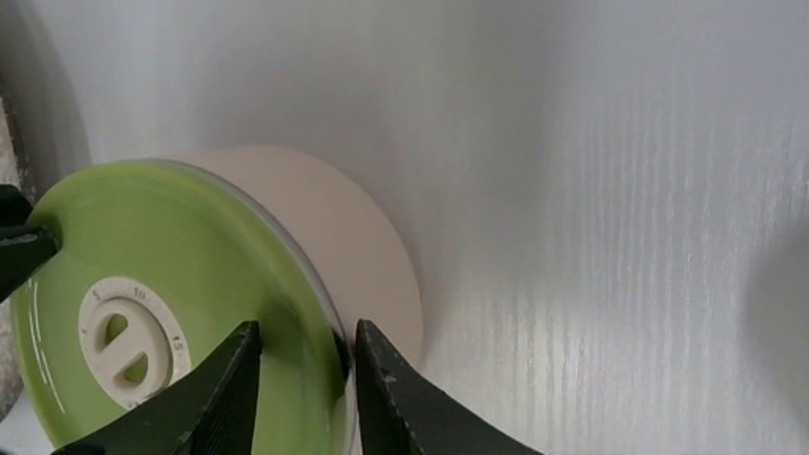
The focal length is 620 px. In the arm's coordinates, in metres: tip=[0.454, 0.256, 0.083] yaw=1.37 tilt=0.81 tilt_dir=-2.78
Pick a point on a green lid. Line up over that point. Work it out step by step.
Green lid: at (153, 224)
Going straight down, the gripper lands at: (304, 329)
Gap right in the image ≈ -0.041 m
Gap up in the image ≈ 0.023 m
Image right, in the arm's axes = (cos(yaw), sin(yaw)) = (cos(1.37), sin(1.37)) = (0.199, 0.980)
Image up, in the arm's axes = (-sin(yaw), cos(yaw)) = (-0.980, 0.199)
Move = gap right * image right + gap up * image up = -0.041 * (0.199, 0.980) + 0.023 * (-0.980, 0.199) = (-0.031, -0.036) m
New position = tip + move = (0.454, 0.256) + (-0.031, -0.036) = (0.423, 0.220) m
Distance to move = sqrt((-0.031)^2 + (-0.036)^2) = 0.048 m
Lined up already (within 0.02 m)? 0.048 >= 0.02, so no
